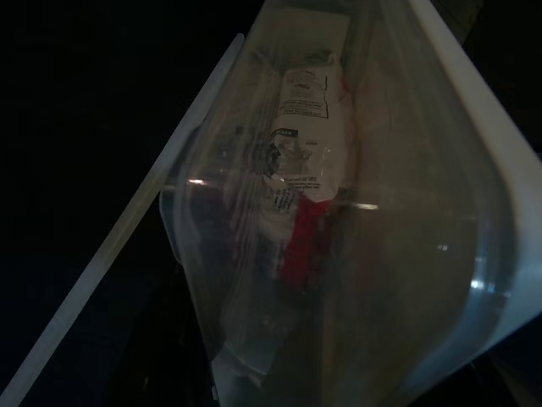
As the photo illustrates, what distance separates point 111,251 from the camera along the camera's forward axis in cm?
58.8

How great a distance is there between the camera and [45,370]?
54.4cm

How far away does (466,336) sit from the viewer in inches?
3.78

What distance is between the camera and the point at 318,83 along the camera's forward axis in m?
0.20

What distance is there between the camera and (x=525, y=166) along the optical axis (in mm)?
95

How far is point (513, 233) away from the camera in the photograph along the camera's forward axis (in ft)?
0.29

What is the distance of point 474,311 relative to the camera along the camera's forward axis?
9.4cm

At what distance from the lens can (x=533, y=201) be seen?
0.295 ft
